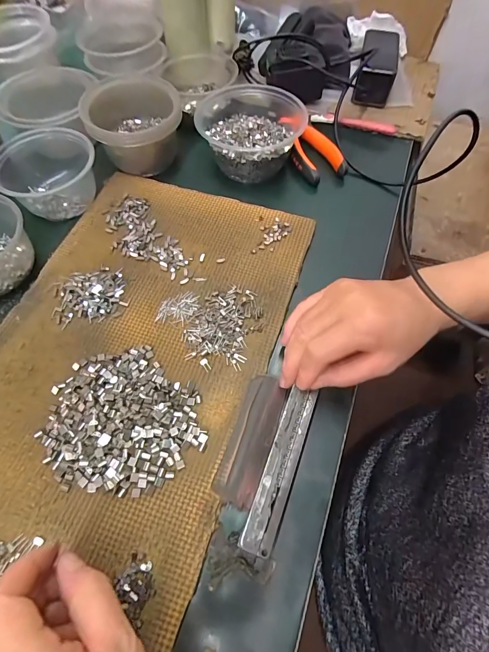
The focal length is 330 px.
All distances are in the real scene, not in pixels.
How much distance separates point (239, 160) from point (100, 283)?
0.22 metres

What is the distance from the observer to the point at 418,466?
27.5 cm

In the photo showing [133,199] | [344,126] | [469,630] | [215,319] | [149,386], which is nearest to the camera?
[469,630]

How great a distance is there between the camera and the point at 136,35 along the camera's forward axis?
1.609 ft

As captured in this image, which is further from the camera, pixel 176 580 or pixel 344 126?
pixel 344 126

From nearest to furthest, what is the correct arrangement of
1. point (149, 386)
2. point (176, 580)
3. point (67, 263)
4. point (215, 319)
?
point (176, 580)
point (149, 386)
point (215, 319)
point (67, 263)

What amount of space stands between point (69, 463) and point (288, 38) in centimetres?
58.0

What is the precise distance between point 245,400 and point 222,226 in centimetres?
20.8

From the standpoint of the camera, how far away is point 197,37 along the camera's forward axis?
522 mm

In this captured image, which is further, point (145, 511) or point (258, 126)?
point (258, 126)

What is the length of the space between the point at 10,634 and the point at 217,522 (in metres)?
0.14

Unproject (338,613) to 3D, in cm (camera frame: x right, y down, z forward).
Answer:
(8.5, 26.1, 30.2)

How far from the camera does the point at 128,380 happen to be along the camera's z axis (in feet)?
0.97

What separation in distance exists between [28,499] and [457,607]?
0.29 metres

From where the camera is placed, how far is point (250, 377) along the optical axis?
0.998 feet

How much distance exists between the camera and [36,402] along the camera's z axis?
0.968ft

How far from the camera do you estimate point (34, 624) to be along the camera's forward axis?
15.8 centimetres

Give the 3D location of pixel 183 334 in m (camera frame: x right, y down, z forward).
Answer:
(-0.059, 0.008, 0.324)

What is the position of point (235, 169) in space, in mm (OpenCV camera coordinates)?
(-11, -195, 415)

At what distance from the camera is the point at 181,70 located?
0.53 metres

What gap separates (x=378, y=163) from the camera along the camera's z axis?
0.50m

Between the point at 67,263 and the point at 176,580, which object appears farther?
the point at 67,263

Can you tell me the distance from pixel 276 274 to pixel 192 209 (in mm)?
138
